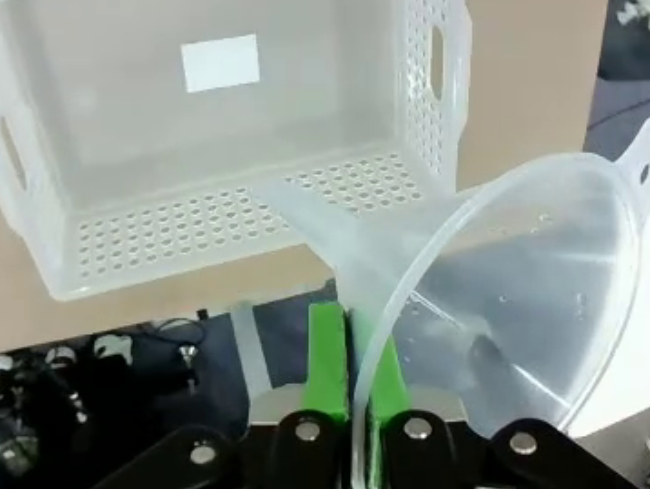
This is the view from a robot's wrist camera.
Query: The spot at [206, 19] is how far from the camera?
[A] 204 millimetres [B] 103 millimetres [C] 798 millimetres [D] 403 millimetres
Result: D
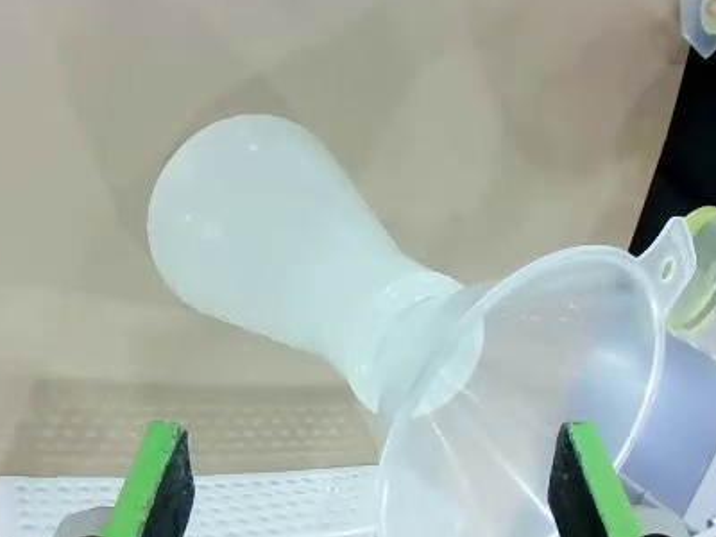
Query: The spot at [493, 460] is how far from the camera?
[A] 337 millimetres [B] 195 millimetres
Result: B
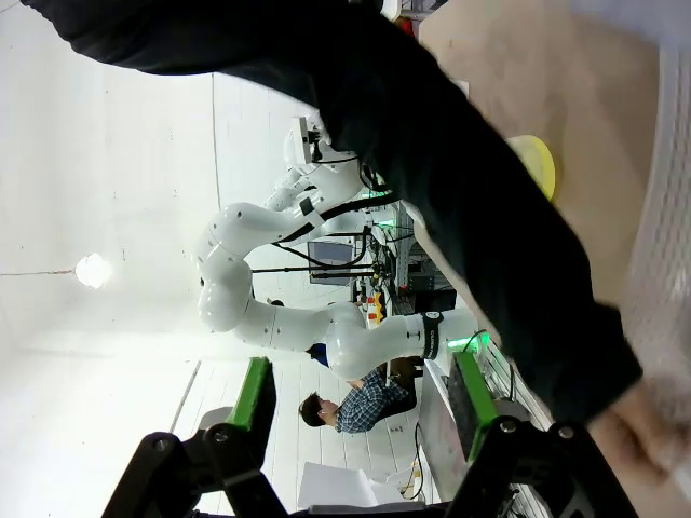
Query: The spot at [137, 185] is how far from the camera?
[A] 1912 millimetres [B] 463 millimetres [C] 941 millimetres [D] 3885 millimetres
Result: D
